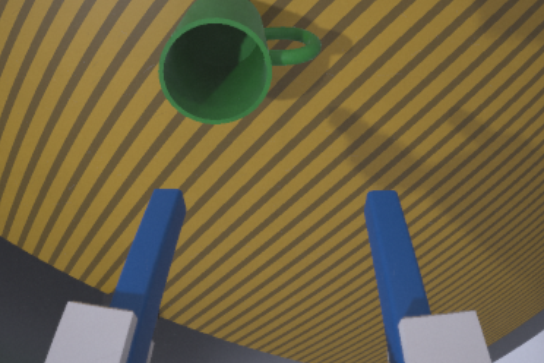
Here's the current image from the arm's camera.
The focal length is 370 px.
Give the along-axis distance from the fingertip plane to the mug at pixel <224, 59>. A rough figure will do. Write numbers in words.

eighteen centimetres

Tell me the sideways offset of the mug at pixel <224, 59> relative to the end effector. A rough figure will do. Write numbers in words.

left: five centimetres

What is the projected distance from the fingertips to the spot at pixel <263, 122> along the approach direction? A rough figure will do. Write numbers in words.

nineteen centimetres

What distance along the pointing axis separates the jaws from the spot at pixel <338, 210>? A rough figure will do. Write numbers in words.

twenty centimetres

